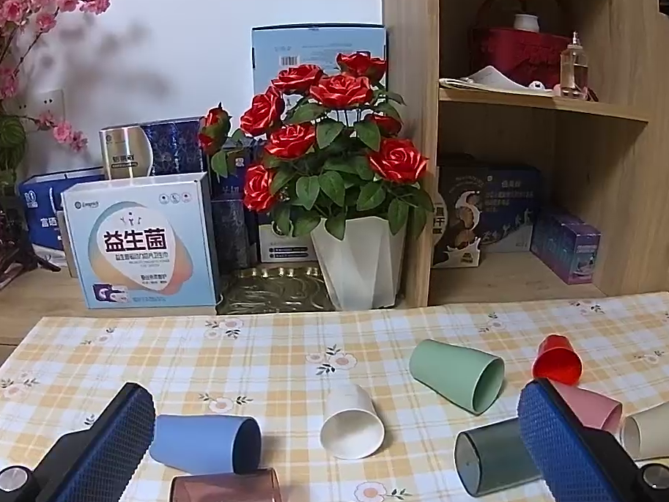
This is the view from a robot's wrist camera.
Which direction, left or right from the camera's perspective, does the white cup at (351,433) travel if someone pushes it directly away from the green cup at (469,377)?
left

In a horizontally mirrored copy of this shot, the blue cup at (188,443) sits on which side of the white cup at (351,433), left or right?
right

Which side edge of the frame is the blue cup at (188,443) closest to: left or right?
left

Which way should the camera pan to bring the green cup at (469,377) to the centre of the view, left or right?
right

